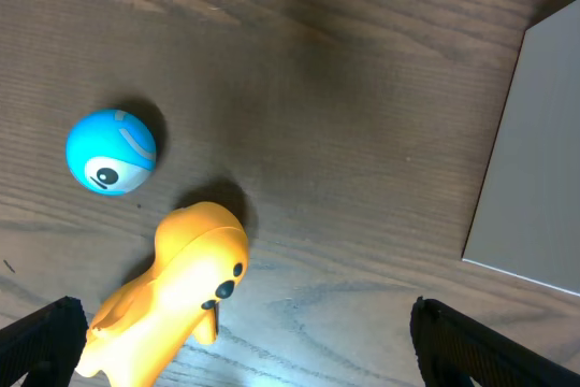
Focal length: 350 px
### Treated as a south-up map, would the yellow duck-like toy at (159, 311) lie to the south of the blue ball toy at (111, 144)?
no

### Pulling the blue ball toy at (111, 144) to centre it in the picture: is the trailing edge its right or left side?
left

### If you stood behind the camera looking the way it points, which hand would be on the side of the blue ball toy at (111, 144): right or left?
left

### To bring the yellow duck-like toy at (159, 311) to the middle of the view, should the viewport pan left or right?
left

